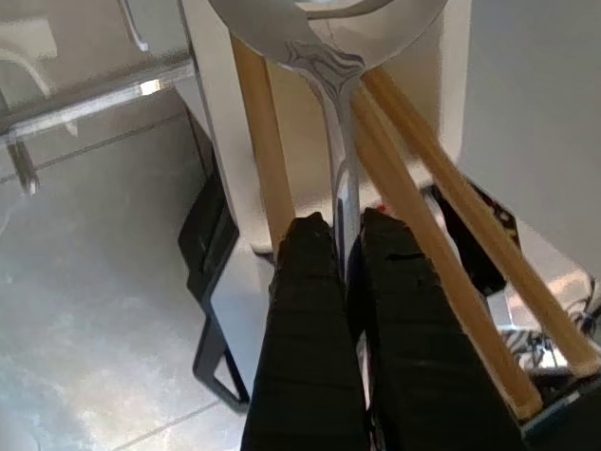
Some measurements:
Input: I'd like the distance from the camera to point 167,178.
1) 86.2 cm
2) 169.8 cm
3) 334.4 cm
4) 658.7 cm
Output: 1) 86.2 cm
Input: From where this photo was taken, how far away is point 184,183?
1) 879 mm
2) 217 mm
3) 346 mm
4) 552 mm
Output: 1) 879 mm
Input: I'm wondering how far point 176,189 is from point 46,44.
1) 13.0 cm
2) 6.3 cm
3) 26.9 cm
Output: 3) 26.9 cm
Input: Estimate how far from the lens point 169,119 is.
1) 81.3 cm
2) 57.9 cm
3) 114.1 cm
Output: 1) 81.3 cm
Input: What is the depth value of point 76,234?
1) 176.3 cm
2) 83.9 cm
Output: 2) 83.9 cm
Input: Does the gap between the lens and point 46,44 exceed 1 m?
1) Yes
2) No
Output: 2) No
